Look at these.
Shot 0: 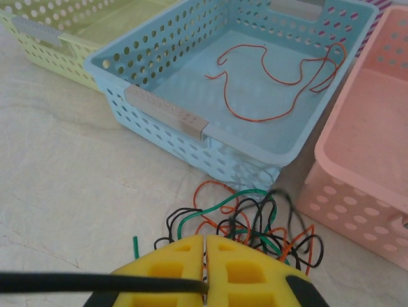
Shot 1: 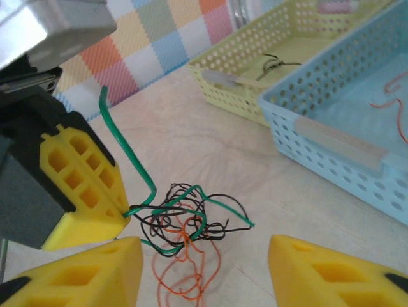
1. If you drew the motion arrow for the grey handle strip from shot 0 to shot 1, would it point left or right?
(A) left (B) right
B
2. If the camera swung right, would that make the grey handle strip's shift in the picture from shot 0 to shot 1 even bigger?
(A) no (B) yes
A
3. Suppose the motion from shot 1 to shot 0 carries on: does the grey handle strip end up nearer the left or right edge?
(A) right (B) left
B
